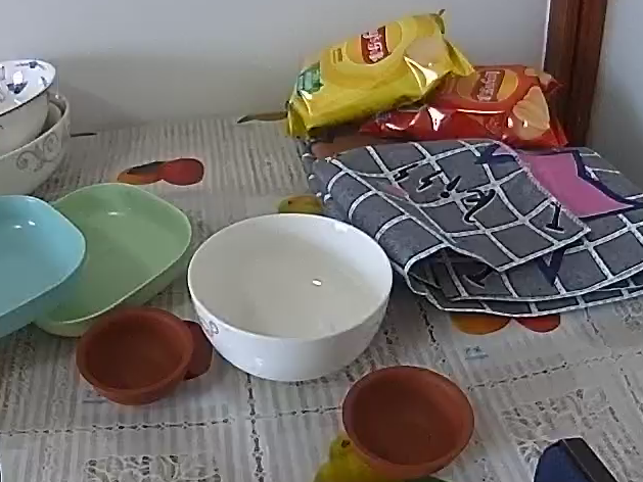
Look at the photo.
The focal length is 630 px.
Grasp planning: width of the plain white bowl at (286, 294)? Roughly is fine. 12 cm
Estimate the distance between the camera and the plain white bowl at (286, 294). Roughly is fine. 42 cm
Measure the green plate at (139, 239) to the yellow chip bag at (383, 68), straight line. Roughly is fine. 28 cm
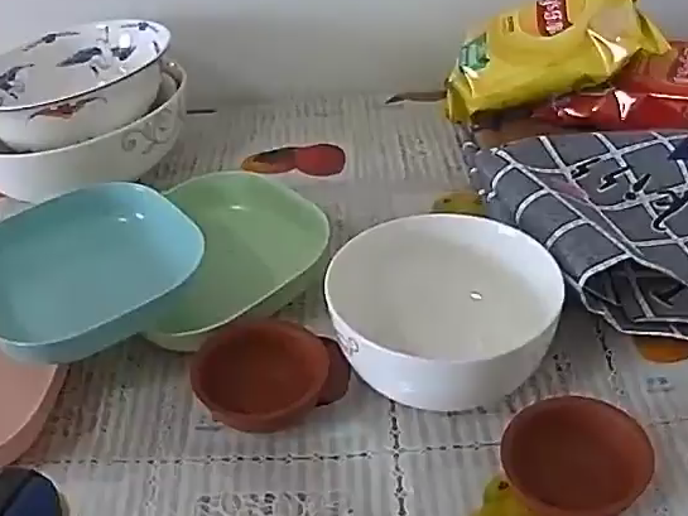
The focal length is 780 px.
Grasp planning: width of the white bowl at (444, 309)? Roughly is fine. 12 cm
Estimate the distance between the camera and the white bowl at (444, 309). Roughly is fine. 43 cm
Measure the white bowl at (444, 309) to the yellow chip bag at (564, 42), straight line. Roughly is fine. 27 cm
